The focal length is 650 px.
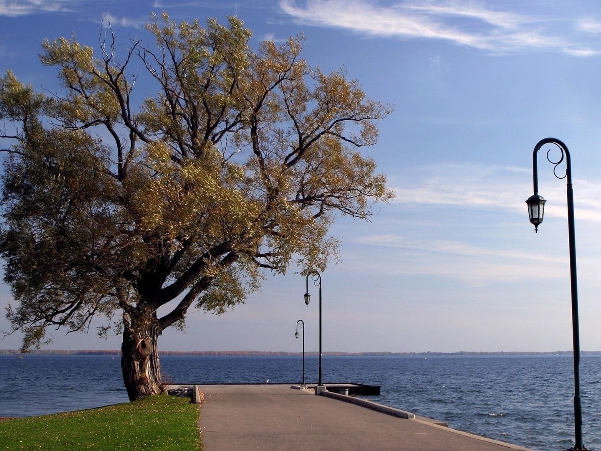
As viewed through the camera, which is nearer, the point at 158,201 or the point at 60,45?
the point at 158,201

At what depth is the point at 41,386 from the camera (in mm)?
76395

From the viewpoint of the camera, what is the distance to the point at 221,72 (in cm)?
2356

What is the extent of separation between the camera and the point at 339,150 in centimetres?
2496

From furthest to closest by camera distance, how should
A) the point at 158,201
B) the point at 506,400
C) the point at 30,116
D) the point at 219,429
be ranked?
the point at 506,400, the point at 30,116, the point at 158,201, the point at 219,429

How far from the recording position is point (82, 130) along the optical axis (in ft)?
74.4

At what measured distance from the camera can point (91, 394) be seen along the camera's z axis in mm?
60322

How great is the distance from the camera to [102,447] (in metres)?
12.9

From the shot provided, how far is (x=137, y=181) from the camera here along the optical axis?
22.1 metres

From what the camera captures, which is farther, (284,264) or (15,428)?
(284,264)

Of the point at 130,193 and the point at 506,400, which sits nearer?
the point at 130,193

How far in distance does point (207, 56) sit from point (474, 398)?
1496 inches

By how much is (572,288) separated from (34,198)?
17.0 m

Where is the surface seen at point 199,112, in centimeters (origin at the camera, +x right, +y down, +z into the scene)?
(-386, -433, 2485)

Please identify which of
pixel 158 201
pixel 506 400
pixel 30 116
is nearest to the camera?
pixel 158 201

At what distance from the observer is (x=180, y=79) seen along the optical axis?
23.9 metres

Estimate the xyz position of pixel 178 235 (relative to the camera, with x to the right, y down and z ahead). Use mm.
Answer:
(-3863, 311, 20703)

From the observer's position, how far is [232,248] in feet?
68.7

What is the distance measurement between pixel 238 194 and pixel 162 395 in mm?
9092

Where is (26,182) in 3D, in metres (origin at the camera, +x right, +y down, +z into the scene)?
(-9.10, -1.42, 21.85)

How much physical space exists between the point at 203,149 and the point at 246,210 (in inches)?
136

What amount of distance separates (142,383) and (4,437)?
918cm

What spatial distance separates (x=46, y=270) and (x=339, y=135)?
11.6m
